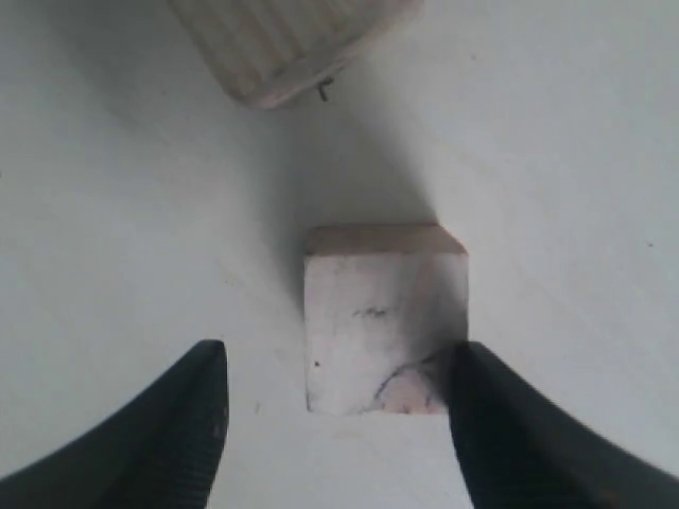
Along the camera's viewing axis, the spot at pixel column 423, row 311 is 11.8 cm out.
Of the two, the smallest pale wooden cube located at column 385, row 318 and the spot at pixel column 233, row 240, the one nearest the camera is the smallest pale wooden cube located at column 385, row 318.
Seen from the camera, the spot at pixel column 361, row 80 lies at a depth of 15.1 cm.
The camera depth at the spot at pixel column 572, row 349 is 16.1 cm.
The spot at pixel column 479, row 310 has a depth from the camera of 16.1 cm.
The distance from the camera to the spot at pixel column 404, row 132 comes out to 15.2 cm.
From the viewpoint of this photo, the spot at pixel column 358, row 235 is 14.1 cm away.
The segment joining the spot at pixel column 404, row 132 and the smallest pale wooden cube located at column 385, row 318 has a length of 6.0 cm.
